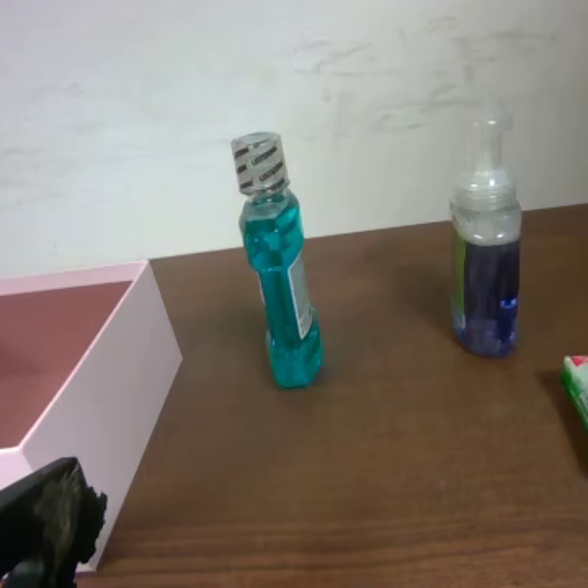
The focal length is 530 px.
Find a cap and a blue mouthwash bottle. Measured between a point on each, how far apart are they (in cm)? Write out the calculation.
Cap: pixel (257, 147), depth ≈ 32.1 cm
Blue mouthwash bottle: pixel (271, 222), depth ≈ 32.7 cm
Offset in the image plane ≈ 4.6 cm
Depth offset = 32.7 - 32.1 = 0.6 cm
Distance = sqrt(offset in the image plane^2 + depth offset^2) = sqrt(4.6^2 + 0.6^2) = 4.6 cm
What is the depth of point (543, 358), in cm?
38.5
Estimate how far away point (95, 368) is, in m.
0.300
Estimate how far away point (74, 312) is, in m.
0.410
